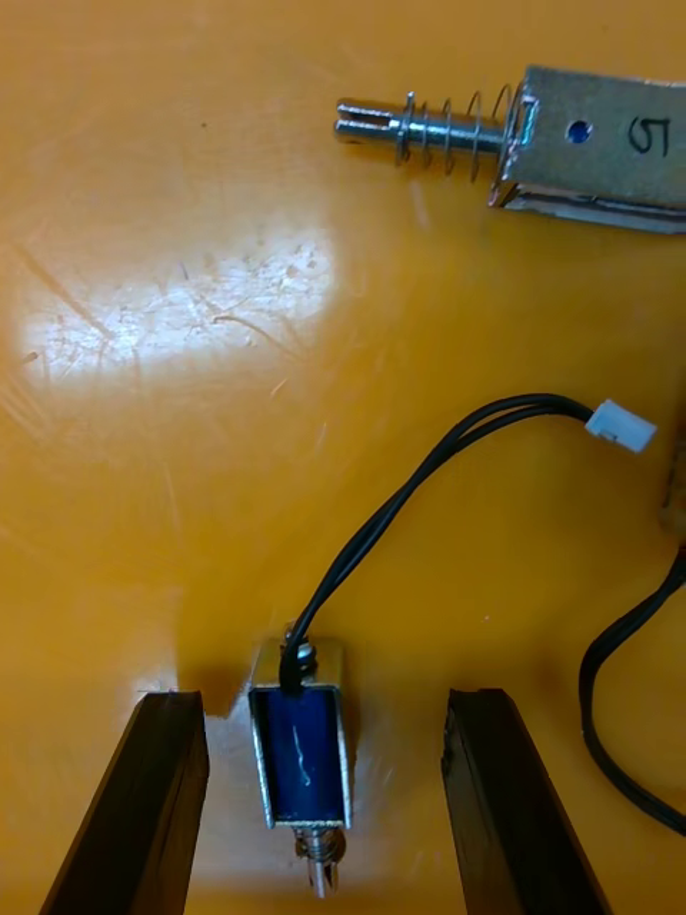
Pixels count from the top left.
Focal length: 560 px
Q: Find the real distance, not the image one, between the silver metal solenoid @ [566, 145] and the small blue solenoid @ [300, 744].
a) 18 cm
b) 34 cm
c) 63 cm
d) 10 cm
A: d
